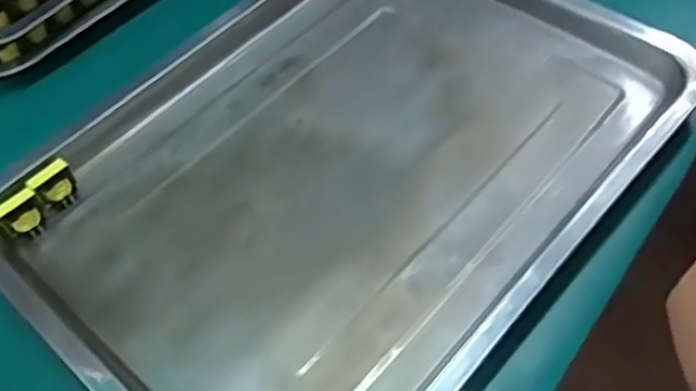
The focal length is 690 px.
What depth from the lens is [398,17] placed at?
51.3 cm

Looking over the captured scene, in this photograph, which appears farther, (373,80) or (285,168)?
(373,80)

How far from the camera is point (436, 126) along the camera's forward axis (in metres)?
0.45

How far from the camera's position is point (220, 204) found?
417 millimetres

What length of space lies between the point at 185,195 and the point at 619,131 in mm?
268

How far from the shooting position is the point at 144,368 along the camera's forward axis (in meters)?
0.35

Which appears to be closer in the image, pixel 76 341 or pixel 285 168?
pixel 76 341

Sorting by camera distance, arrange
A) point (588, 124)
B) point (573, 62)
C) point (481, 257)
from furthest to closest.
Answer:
point (573, 62), point (588, 124), point (481, 257)

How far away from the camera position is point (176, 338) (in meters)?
0.37

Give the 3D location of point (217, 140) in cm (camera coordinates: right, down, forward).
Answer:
(-8.4, -3.6, 44.7)

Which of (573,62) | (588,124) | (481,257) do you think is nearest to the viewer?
(481,257)

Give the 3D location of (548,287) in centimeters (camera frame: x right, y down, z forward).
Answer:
(10.0, 4.6, 34.5)

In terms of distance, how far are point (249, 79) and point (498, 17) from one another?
0.19 metres

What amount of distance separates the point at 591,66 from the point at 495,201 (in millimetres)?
136

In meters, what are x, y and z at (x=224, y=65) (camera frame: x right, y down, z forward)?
(-0.087, -0.092, 0.486)

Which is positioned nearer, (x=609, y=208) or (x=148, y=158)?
(x=609, y=208)

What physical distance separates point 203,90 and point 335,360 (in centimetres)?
21.9

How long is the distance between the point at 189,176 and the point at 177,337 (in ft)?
0.35

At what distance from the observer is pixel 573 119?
1.436 ft

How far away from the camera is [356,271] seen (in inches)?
15.17

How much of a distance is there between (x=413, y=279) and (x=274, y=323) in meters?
0.08

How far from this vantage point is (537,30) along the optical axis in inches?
19.33

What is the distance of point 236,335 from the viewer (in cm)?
36.5
